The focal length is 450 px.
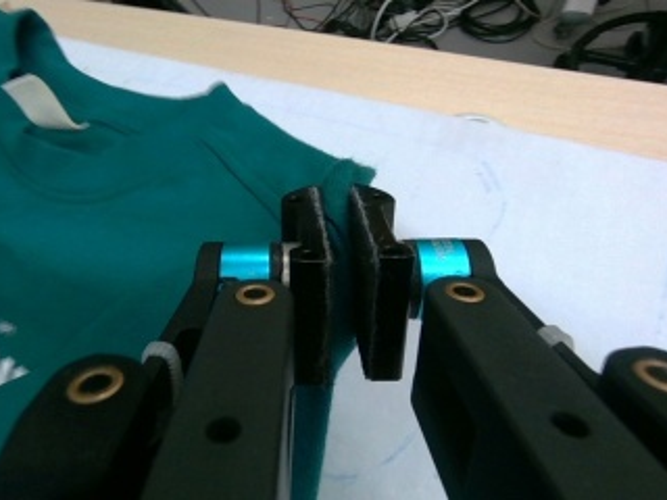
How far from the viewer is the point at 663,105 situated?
0.895ft

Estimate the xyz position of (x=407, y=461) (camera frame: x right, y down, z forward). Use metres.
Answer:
(0.028, 0.082, 0.178)

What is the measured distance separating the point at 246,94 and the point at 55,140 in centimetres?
12.8

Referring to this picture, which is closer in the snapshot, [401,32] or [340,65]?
[340,65]

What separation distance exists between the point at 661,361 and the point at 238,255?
2.87 inches

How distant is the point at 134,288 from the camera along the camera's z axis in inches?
7.17

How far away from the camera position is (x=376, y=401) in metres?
0.191

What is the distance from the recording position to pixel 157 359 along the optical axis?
0.066 meters

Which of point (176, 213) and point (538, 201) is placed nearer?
point (176, 213)

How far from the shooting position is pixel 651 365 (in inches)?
2.61

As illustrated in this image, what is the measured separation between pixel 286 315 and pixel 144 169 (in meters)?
0.175

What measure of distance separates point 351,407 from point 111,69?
0.322 metres

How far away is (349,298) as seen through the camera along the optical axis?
10.3cm

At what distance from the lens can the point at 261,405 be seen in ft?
0.176

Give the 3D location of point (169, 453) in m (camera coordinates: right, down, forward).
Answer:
(-0.018, 0.022, 0.047)

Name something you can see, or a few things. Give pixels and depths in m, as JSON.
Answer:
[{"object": "shirt fabric", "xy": [65, 207], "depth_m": 0.203}]

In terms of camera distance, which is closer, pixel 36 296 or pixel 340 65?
pixel 36 296

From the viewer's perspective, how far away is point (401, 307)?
3.59 inches
